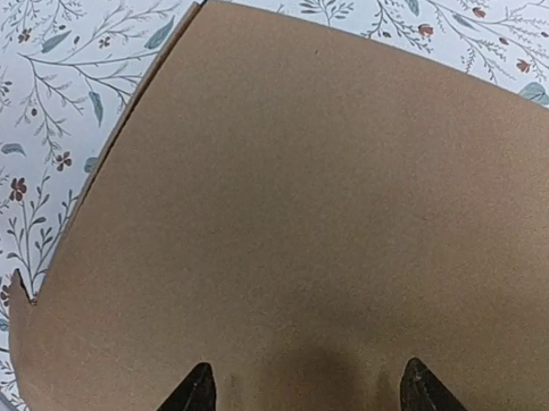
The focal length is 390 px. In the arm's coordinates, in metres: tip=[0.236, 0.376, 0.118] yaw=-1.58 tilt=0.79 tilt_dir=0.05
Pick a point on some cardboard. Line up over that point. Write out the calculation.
Cardboard: pixel (317, 206)
Spot straight below the gripper: (314, 362)
Error right in the picture ≈ 0.002 m
Error up in the picture ≈ 0.061 m
Picture right, in the arm's axes = (cos(yaw), sin(yaw)) = (cos(-1.58), sin(-1.58)) = (-0.009, -1.000)
Picture up, in the arm's axes = (-sin(yaw), cos(yaw)) = (1.000, -0.009)
Move = error right × picture right + error up × picture up = 0.002 × (-0.009, -1.000) + 0.061 × (1.000, -0.009) = (0.061, -0.003) m
Goal = tip + move = (0.236, 0.376) + (0.061, -0.003) = (0.297, 0.373) m
Length of the move = √(0.061² + (-0.003)²) = 0.061 m
Lined up already (within 0.02 m)? 0.061 ≥ 0.02, so no
